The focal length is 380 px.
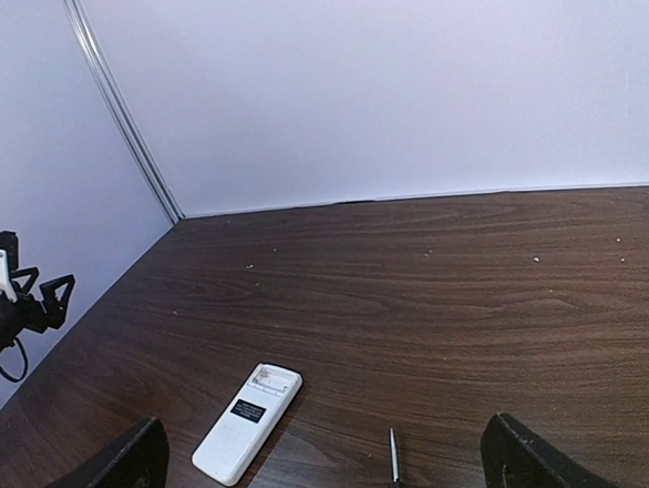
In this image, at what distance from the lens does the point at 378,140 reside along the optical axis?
587mm

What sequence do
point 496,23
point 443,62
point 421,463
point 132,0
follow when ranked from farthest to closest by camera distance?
point 132,0 > point 443,62 > point 496,23 > point 421,463

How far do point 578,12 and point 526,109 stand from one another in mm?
161

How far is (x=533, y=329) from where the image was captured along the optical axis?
0.32m

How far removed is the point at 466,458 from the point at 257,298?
1.136 ft

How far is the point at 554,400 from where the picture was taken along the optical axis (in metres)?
0.25

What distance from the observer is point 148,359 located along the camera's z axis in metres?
0.47

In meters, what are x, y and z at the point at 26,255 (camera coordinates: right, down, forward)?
(-0.595, 0.024, 0.586)

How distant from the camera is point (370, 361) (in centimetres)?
36.0

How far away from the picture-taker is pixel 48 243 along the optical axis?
0.63 metres

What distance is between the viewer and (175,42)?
0.62 metres

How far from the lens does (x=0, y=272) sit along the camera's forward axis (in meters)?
0.37

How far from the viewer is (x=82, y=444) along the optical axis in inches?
14.30

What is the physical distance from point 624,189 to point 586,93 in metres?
0.15

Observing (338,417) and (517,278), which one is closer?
(338,417)

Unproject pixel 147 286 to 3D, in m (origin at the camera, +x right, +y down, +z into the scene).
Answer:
(-0.333, 0.081, 0.654)

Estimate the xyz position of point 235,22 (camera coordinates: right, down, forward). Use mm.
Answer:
(-152, -379, 556)

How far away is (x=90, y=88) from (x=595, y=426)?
1.03 metres

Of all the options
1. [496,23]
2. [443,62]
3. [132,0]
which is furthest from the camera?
[132,0]

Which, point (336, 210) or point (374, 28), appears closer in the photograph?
point (374, 28)

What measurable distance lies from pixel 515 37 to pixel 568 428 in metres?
0.46

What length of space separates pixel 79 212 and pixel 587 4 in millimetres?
980

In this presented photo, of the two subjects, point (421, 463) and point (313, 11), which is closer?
point (421, 463)
